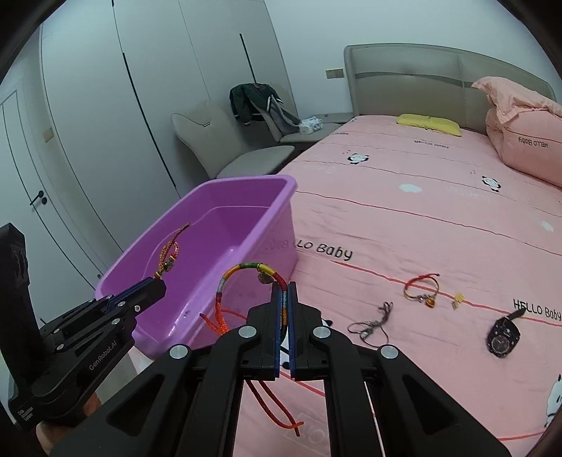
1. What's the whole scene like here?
This is a bedroom seen from above a bed with a pink patterned sheet, a padded grey headboard and a pink pillow. An open purple bin sits on the left side of the bed, and small cord or bracelet-like items are scattered across the sheet, with black gripper parts in the foreground. Behind the bed there are chairs, one with dark clothing draped over it, beside tall pale cabinet doors.
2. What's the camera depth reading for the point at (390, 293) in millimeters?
350 mm
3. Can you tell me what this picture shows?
A black gripper is over a bed with a pink sheet, where a purple bin and several small bracelet-like items are lying, with a red cord loop near the gripper.
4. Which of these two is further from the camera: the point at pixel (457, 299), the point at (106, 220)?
the point at (106, 220)
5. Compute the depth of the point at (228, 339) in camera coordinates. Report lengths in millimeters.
74 mm
